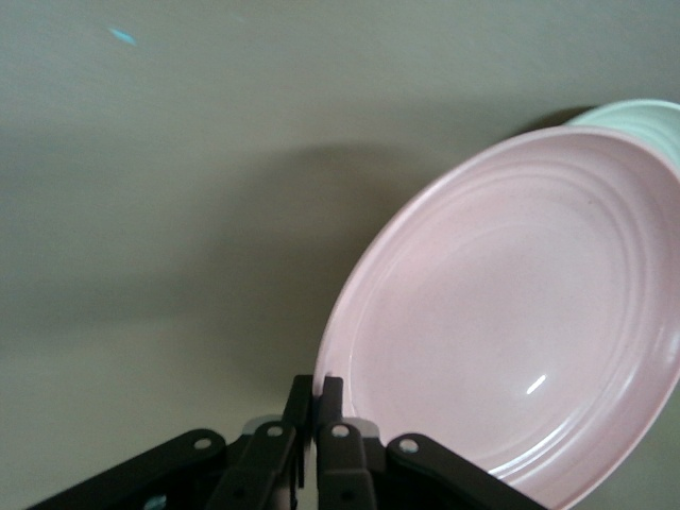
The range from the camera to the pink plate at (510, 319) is 7.2in.
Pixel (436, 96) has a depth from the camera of 10.3in.
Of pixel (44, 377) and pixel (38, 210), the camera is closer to pixel (38, 210).
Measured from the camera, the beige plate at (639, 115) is 10.6in away.
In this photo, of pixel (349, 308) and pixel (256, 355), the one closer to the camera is pixel (349, 308).
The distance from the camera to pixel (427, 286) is 6.5in.
